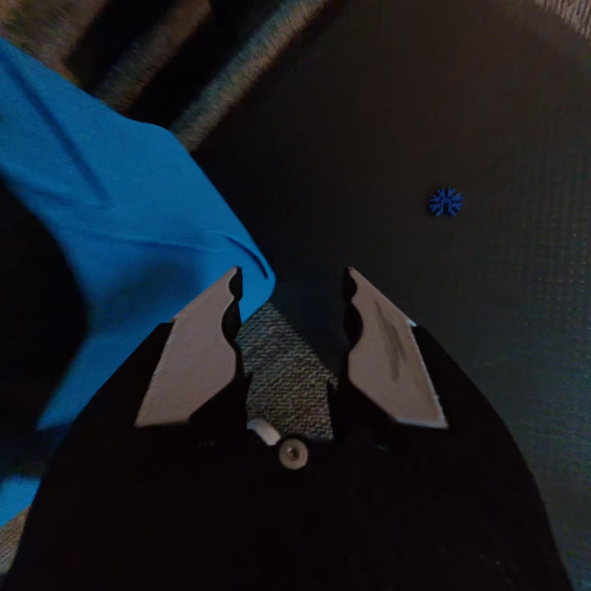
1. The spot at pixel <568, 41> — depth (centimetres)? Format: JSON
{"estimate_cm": 30.0}
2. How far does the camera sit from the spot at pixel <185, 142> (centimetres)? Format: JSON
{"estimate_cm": 39.8}
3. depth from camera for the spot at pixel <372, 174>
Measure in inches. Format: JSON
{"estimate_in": 13.0}
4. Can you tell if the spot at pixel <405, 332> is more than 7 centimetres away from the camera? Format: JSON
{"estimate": true}
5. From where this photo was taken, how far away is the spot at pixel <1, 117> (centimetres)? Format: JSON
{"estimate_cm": 13.2}
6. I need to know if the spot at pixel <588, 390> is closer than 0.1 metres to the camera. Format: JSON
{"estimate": false}
